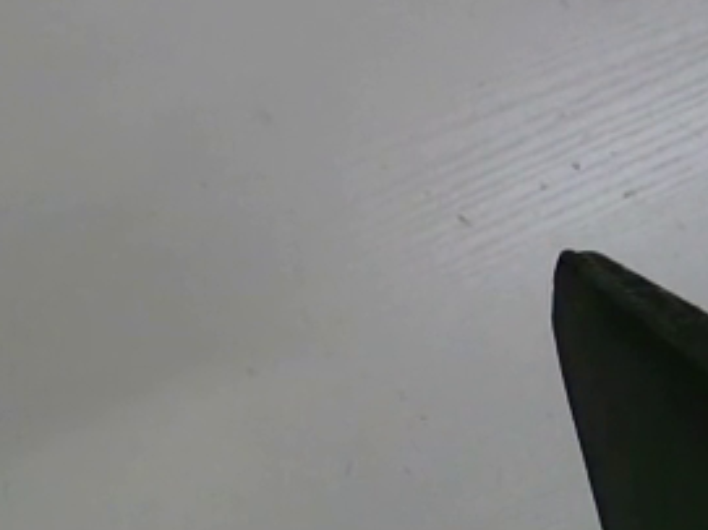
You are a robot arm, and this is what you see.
depth of the surface at (610, 228) - 35.6 centimeters.
the surface at (11, 528) depth from viewpoint - 34.8 centimeters.
camera-to-surface at (343, 442) distance - 34.8 centimeters.
depth at the surface at (377, 110) - 36.8 centimeters.
depth of the surface at (346, 27) - 37.4 centimeters.
the surface at (100, 95) / the surface at (147, 416) distance - 12.0 centimeters.
